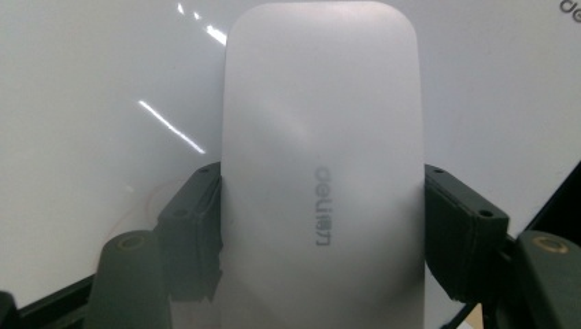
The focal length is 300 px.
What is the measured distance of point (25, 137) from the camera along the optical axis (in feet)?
0.380

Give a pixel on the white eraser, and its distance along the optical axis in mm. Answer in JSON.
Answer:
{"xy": [321, 170], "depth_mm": 85}

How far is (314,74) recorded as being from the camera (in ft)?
0.288

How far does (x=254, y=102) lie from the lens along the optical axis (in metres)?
0.088

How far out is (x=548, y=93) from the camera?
0.113 meters

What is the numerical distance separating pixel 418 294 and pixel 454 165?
0.056 m

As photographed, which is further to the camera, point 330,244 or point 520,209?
point 520,209

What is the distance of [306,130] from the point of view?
0.086 metres

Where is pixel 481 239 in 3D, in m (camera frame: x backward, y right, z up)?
(-0.068, 0.044, -0.017)

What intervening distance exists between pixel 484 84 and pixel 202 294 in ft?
0.410

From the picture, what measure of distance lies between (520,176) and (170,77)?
143 millimetres

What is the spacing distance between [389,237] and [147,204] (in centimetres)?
9.0

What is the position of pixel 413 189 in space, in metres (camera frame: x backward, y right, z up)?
(-0.086, 0.036, -0.007)

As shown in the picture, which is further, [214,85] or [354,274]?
[214,85]

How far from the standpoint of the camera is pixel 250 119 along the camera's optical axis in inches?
3.44

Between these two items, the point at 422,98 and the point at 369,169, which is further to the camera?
the point at 422,98

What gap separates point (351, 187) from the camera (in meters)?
0.085

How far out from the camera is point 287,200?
0.281 ft
